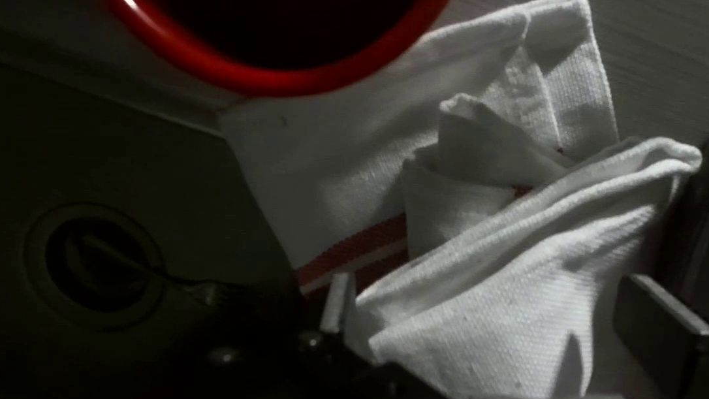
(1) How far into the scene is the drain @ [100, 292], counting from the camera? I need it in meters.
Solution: 0.416 m
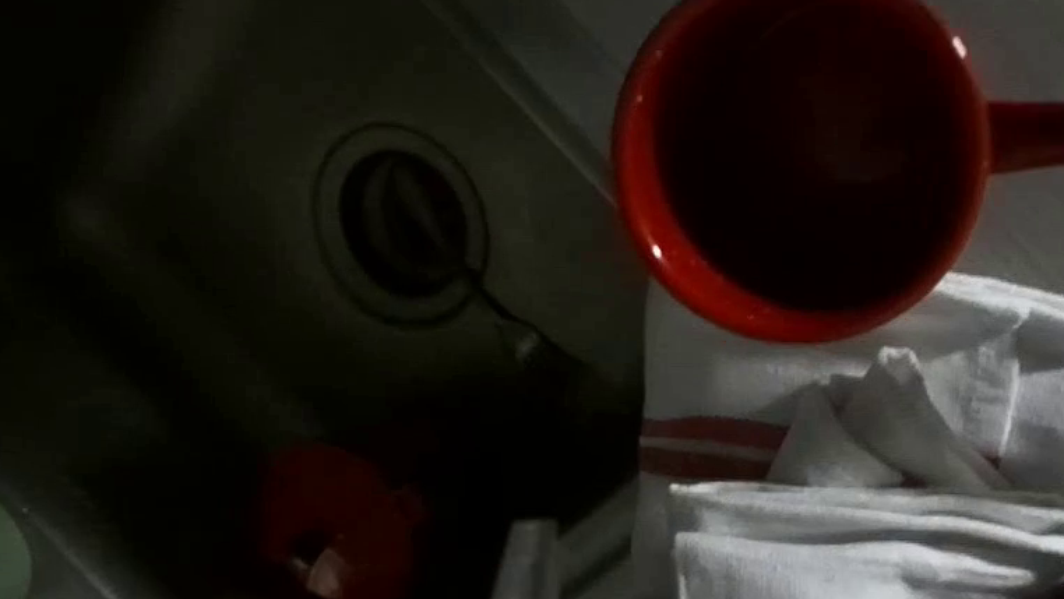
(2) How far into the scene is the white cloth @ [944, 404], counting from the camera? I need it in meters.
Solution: 0.332 m
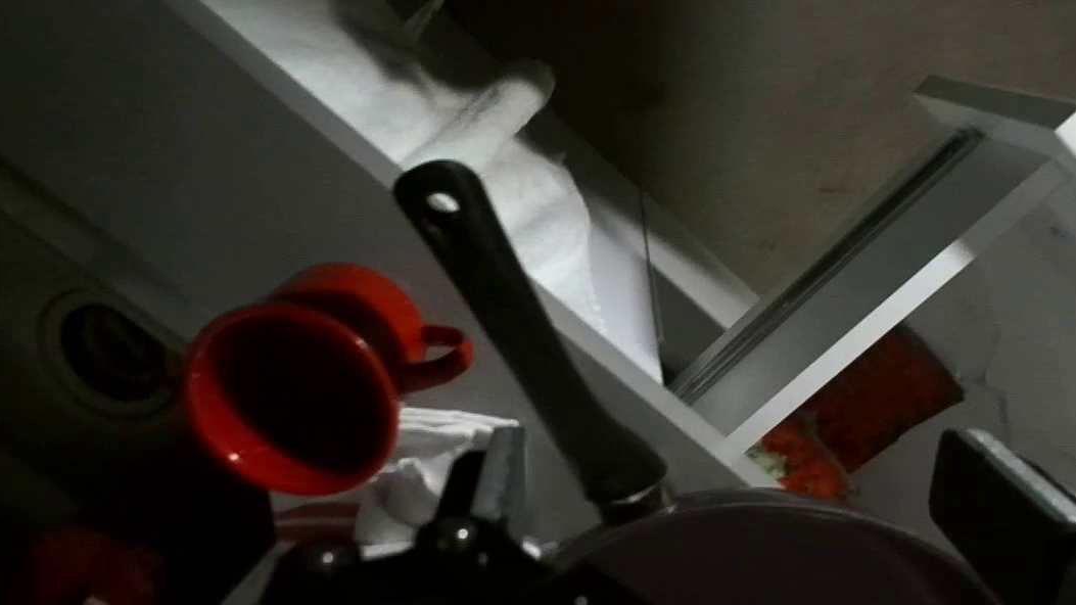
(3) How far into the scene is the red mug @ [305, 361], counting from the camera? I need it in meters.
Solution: 0.349 m
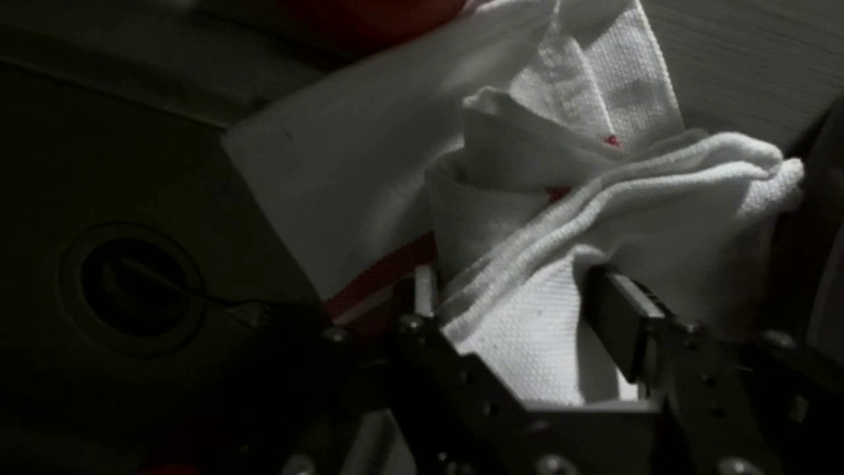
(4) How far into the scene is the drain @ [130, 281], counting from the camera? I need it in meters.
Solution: 0.390 m
